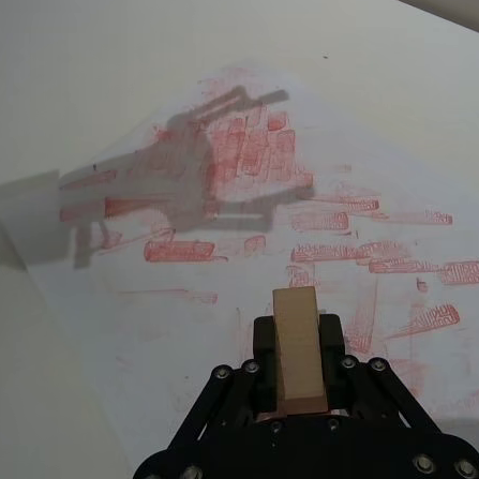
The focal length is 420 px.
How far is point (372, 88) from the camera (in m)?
0.250
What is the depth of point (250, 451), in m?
0.101
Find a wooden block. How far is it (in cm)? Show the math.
Position in the image: (295, 310)
Opposite edges: (278, 352), (320, 349)
Apparent span = √((320 - 278)² + (352 - 349)²) = 42 px
Real span ≈ 1.5 cm
Distance = focal length · real span / apparent span = 420 · 1.5 / 42 = 15.0 cm
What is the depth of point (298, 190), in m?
0.226
